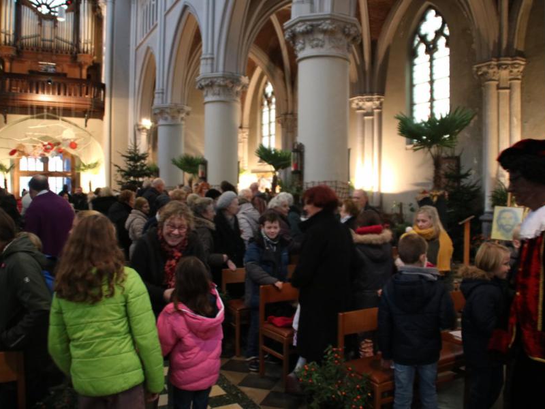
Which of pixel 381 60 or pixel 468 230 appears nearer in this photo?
pixel 468 230

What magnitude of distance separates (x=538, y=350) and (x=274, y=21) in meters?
18.4

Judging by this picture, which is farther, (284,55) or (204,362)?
(284,55)

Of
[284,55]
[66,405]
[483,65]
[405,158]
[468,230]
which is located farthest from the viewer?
[284,55]

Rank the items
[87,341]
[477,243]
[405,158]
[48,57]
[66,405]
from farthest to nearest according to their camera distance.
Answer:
[48,57], [405,158], [477,243], [66,405], [87,341]

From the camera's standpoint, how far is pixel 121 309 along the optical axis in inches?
100

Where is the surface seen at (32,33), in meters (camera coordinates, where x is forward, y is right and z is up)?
(24.57, -11.51, 8.22)

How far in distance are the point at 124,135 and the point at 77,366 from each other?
74.2 feet

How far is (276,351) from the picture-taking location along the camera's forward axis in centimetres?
491

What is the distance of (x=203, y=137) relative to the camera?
25586 mm

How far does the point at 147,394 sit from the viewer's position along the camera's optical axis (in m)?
2.80

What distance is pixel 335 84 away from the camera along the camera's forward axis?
889 centimetres

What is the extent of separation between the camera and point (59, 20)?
992 inches

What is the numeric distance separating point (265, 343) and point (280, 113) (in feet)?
58.3

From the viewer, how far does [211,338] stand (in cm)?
318

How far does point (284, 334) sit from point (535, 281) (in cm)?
258

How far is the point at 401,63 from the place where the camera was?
16.6 metres

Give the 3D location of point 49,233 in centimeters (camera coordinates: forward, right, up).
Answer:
(562, -245, -32)

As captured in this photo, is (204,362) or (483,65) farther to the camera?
(483,65)

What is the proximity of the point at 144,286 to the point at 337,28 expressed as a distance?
7.27m

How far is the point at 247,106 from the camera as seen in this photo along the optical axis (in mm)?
25027

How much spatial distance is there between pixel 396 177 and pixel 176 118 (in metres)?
8.34

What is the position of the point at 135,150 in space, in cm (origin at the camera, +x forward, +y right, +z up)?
(1897, -510, 199)
